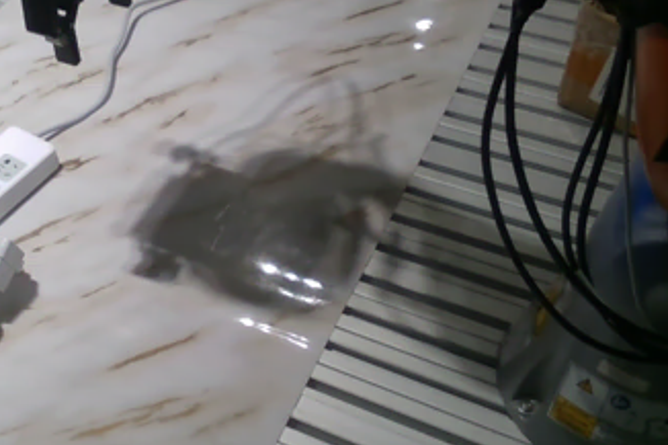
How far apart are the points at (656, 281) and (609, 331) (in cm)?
5.1
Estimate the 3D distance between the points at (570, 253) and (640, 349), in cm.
8.7
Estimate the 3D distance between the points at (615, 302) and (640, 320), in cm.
2.1
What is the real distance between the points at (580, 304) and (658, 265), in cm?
6.4
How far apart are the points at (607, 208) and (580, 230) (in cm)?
2.7
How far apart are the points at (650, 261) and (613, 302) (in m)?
0.039
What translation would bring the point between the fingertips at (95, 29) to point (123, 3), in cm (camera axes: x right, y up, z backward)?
2.4, 2.9, -2.1
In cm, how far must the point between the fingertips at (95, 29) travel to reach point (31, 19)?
9.1
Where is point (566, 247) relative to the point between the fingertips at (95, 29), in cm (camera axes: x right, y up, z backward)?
37.9, -19.2, 11.5
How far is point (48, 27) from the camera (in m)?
0.757
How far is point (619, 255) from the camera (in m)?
0.682
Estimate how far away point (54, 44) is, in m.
0.795
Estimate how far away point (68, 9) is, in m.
0.771
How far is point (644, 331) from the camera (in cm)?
67.0
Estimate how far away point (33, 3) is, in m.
0.747
